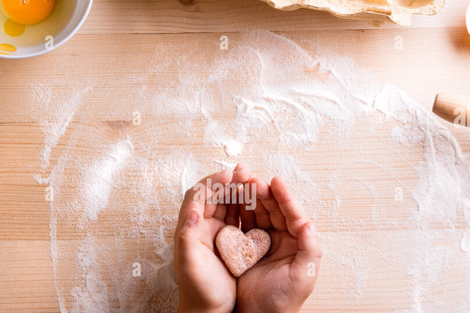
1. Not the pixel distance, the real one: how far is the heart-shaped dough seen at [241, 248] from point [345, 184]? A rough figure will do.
Somewhere around 9 centimetres.
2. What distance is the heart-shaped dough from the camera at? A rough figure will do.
41 centimetres, roughly.
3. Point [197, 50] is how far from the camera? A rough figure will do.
That's 43 centimetres.
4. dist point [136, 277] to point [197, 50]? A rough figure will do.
About 17 centimetres, straight-line.
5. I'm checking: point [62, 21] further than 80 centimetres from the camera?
No.
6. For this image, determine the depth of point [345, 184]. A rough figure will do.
Roughly 43 centimetres from the viewpoint.
